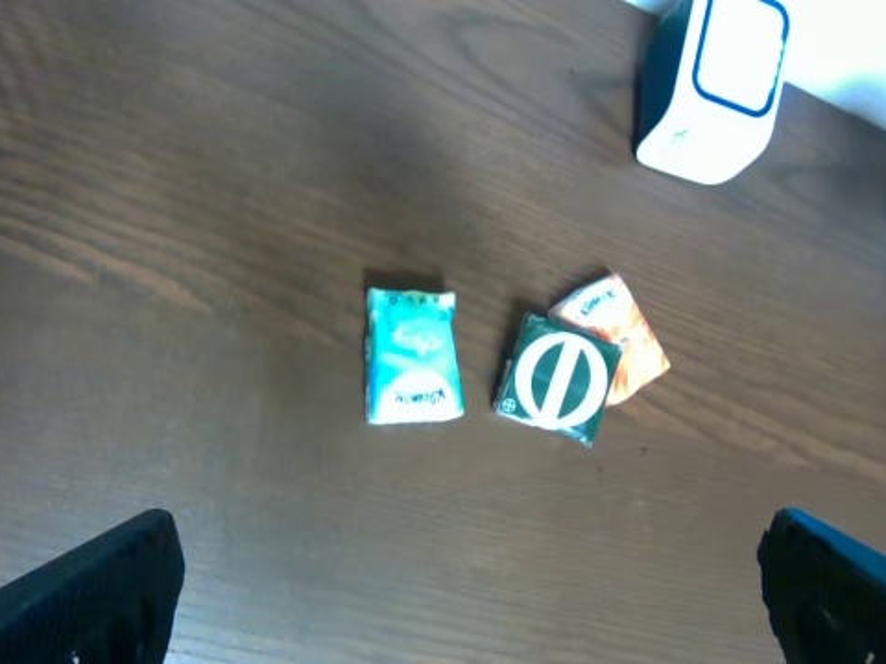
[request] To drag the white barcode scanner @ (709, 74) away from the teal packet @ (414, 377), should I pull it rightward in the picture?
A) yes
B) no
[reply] A
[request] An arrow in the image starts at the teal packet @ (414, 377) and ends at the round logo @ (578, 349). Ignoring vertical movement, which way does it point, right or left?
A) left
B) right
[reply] B
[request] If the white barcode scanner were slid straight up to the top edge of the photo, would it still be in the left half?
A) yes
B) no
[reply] B
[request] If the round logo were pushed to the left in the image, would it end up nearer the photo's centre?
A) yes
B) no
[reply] A
